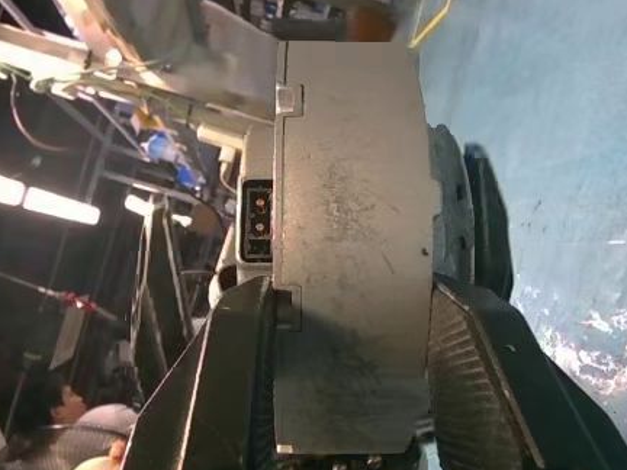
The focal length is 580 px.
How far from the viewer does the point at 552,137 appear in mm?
334

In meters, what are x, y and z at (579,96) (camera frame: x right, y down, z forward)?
(0.146, -0.076, 0.319)

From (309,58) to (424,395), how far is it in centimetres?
6.6

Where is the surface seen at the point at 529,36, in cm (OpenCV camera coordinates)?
(15.2, -14.0, 40.8)

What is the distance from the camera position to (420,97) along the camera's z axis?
0.348ft

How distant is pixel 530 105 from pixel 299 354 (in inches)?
13.00

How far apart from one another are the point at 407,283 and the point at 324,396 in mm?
24

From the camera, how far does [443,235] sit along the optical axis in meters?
0.113

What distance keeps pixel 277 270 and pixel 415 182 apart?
1.08 inches

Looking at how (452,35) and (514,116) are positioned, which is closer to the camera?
(514,116)

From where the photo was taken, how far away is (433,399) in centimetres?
9.3

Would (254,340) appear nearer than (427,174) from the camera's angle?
Yes

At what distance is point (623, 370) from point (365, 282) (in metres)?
0.177

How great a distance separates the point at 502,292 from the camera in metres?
0.130

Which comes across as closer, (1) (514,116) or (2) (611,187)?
(2) (611,187)

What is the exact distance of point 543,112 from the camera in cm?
35.5

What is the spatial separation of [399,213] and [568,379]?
1.42 inches

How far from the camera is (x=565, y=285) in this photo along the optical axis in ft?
0.919

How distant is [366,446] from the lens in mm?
106

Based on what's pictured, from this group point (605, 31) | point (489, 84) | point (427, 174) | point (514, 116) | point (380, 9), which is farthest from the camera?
point (380, 9)

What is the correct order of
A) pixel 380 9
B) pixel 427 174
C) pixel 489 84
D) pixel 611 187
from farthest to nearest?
1. pixel 380 9
2. pixel 489 84
3. pixel 611 187
4. pixel 427 174

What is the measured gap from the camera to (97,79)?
82.1 centimetres

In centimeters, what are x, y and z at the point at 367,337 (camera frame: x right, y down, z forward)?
(0.9, 1.7, 9.4)
